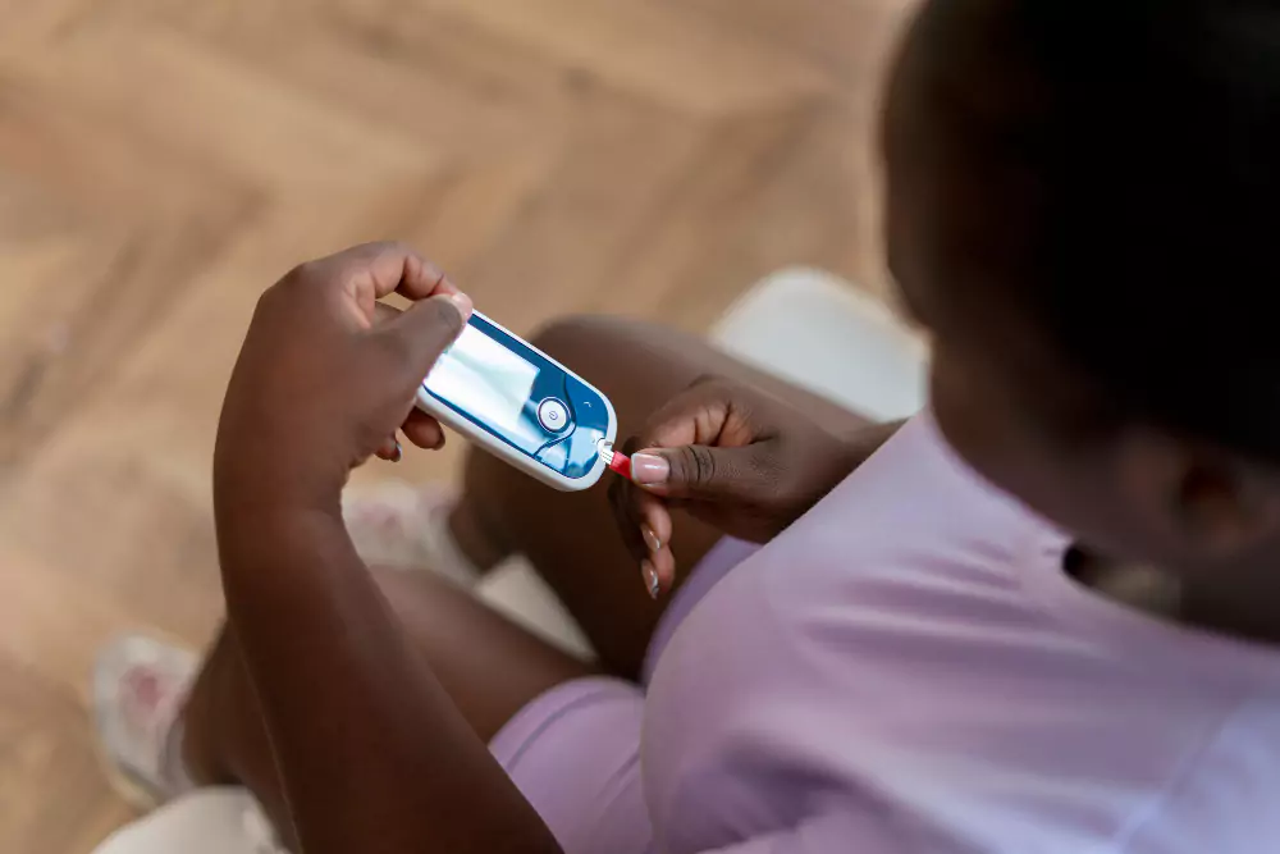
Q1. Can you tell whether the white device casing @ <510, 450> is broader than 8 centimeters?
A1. nope

